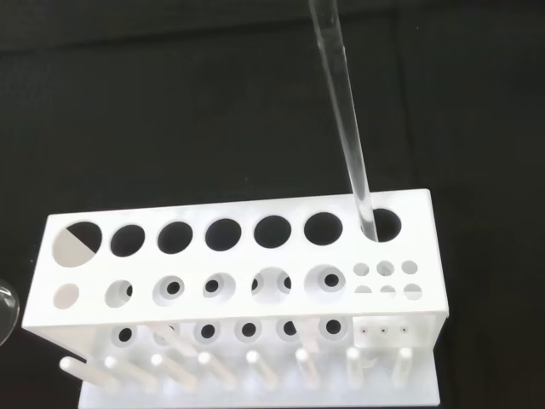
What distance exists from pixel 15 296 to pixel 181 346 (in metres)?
0.155

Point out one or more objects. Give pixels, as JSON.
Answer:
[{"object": "glass rod", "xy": [345, 128]}]

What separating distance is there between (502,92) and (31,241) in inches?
15.52

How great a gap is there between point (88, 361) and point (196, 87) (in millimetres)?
250

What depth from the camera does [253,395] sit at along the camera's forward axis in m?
0.331

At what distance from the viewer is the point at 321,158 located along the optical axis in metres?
0.415

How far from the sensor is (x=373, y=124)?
0.423m

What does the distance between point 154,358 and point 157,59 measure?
1.026 feet

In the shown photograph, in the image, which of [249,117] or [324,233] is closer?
[324,233]

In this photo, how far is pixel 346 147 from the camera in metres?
0.219

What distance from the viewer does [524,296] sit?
33.9cm

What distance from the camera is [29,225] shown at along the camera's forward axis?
426 millimetres

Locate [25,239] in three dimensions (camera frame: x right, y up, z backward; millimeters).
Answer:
(-199, -27, -421)

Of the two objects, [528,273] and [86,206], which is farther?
[86,206]

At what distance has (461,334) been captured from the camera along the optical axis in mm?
333

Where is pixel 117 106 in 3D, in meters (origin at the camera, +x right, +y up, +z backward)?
(-0.144, 0.090, -0.477)

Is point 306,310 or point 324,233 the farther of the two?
point 324,233

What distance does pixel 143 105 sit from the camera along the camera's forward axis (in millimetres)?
472
